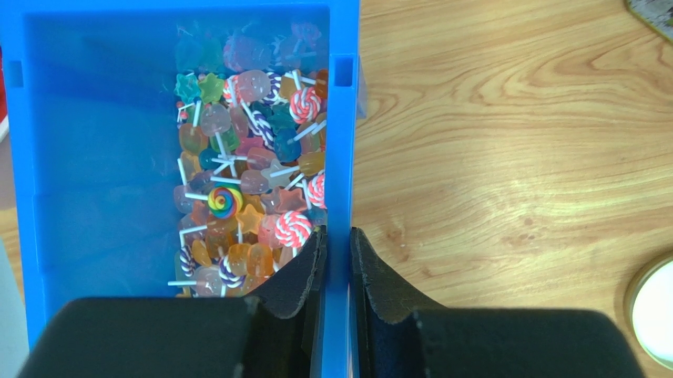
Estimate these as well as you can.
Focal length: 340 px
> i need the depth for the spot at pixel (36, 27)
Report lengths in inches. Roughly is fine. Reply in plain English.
The distance from the camera to the spot at pixel (36, 27) comes out to 6 inches.
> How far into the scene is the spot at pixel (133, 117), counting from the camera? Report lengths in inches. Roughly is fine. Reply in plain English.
Seen from the camera, the spot at pixel (133, 117) lies at a depth of 8 inches.
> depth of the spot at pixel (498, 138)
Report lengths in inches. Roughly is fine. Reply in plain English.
The depth of the spot at pixel (498, 138) is 9 inches.
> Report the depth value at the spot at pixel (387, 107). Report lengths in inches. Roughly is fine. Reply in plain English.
Relative to the camera, the spot at pixel (387, 107) sits at a depth of 9 inches.
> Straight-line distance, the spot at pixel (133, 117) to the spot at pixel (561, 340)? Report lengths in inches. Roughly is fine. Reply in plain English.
Taking depth into account, the spot at pixel (133, 117) and the spot at pixel (561, 340) are 9 inches apart.
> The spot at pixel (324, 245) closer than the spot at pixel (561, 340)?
Nope
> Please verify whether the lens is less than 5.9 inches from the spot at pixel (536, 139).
Nope
